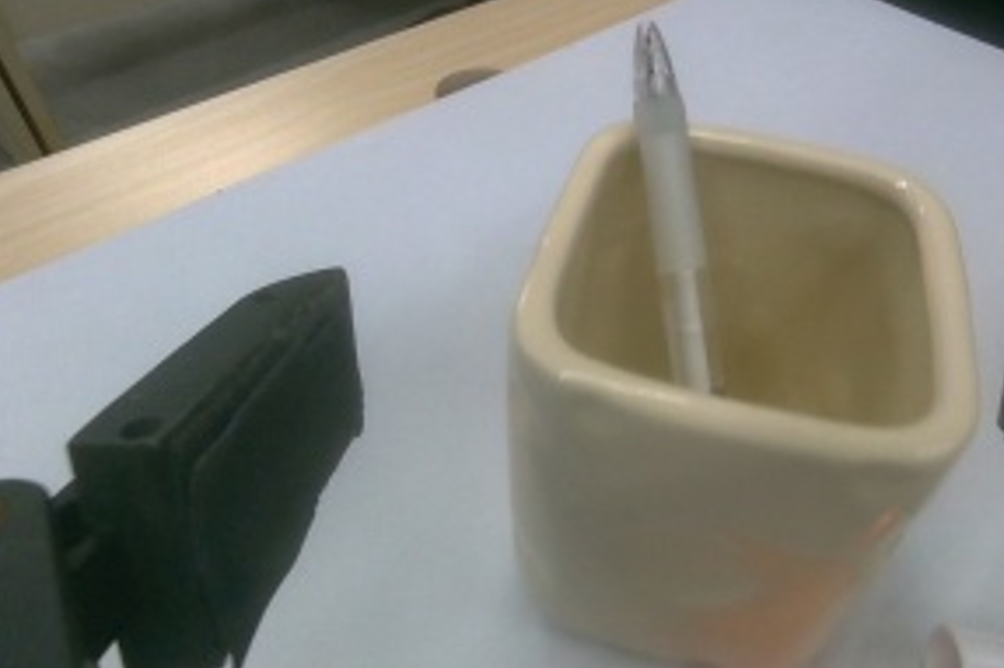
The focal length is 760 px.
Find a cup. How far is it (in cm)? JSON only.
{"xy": [715, 508], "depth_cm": 13.2}
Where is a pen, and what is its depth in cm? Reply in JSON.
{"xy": [673, 211], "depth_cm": 15.9}
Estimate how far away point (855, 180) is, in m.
0.169
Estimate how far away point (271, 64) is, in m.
1.594
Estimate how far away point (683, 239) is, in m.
0.158
